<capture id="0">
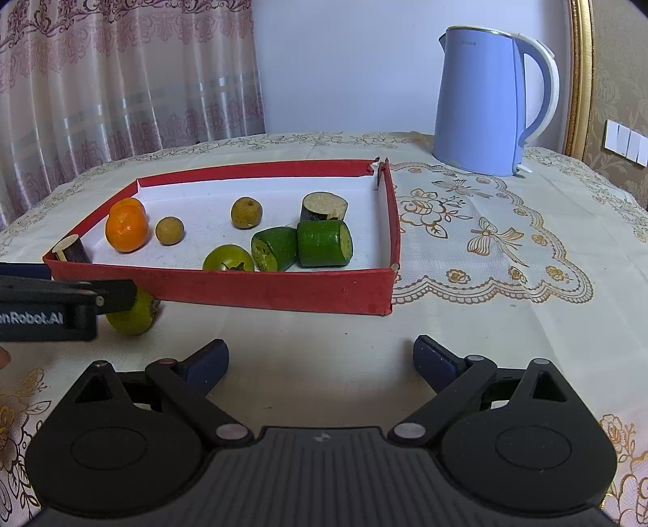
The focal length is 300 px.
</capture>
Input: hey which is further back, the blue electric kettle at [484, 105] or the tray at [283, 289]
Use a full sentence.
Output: Depth comparison of the blue electric kettle at [484, 105] and the tray at [283, 289]: the farther is the blue electric kettle.
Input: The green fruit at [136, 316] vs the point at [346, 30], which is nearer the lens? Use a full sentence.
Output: Looking at the green fruit at [136, 316] and the point at [346, 30], the camera sits closer to the green fruit at [136, 316].
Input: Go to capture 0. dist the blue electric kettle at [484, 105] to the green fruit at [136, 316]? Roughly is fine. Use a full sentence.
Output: The Euclidean distance from the blue electric kettle at [484, 105] to the green fruit at [136, 316] measures 47 cm.
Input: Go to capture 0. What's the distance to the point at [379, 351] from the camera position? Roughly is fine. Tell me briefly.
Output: The point at [379, 351] sits 16 cm from the camera.
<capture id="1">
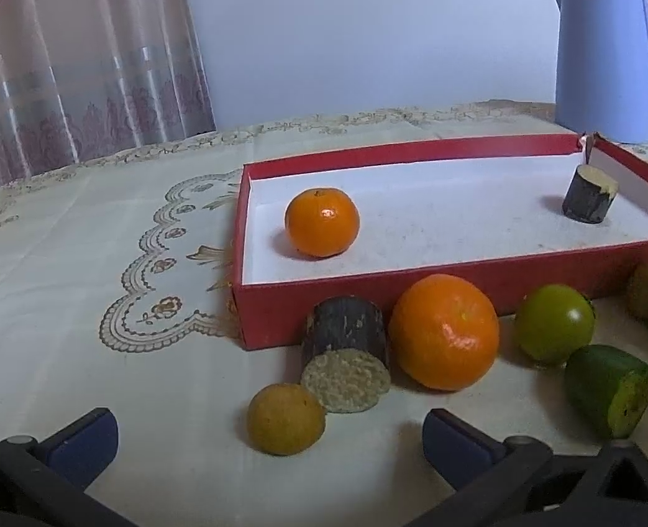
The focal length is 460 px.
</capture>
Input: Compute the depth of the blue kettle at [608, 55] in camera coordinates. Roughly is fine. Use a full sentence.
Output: Measured from the camera, the blue kettle at [608, 55] is 46 cm away.
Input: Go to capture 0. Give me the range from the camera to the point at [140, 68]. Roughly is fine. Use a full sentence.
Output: The point at [140, 68] has a depth from the camera of 72 cm.
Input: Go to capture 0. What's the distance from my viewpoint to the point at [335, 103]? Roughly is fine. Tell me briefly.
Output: The depth of the point at [335, 103] is 105 cm.
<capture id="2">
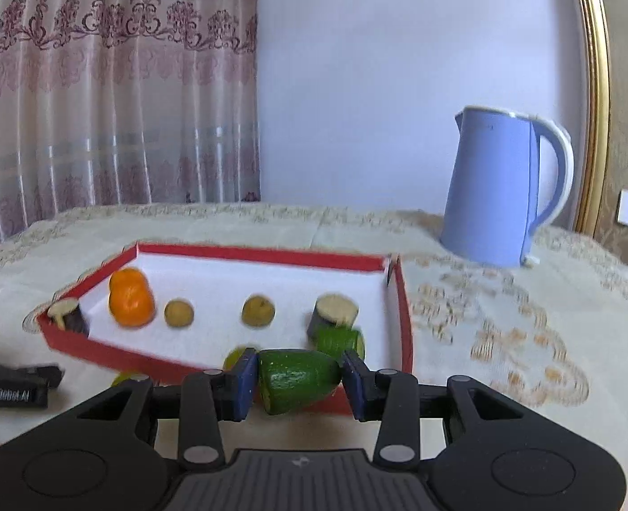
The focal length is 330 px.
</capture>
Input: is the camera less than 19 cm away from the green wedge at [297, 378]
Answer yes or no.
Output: yes
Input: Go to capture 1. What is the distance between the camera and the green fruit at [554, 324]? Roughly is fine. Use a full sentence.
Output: The camera sees the green fruit at [554, 324] at a depth of 17 cm.
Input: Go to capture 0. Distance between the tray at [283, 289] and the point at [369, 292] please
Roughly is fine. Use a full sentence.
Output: A string stretched from the tray at [283, 289] to the point at [369, 292] would measure 5 cm.
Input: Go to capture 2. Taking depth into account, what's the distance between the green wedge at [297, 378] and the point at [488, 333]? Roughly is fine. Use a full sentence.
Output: The vector from the green wedge at [297, 378] to the point at [488, 333] has a length of 24 cm.
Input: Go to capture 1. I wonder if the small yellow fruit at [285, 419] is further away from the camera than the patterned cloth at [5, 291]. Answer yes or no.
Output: no
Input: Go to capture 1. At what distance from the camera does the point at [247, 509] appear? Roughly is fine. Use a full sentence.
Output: The camera sees the point at [247, 509] at a depth of 13 cm.
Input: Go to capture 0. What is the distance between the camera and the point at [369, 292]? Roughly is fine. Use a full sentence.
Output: The point at [369, 292] has a depth from the camera of 17 cm.
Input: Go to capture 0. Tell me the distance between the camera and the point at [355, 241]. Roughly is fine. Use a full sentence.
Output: The camera is separated from the point at [355, 241] by 24 cm.
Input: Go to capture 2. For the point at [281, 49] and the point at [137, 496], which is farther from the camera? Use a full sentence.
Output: Of the pair the point at [281, 49] and the point at [137, 496], the one farther out is the point at [281, 49].
